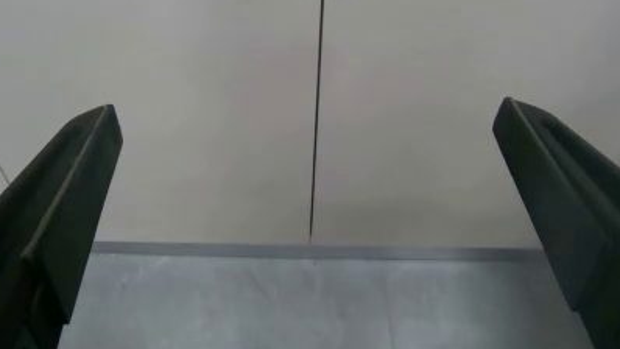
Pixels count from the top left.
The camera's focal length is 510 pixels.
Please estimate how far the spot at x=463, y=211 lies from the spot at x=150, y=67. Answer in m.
0.427 m

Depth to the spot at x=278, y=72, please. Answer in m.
0.504 m

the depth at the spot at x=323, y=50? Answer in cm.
48.7 cm

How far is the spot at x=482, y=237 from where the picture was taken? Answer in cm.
72.8 cm

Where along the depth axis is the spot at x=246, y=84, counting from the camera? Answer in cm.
51.3 cm

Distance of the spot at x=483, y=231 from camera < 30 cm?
No

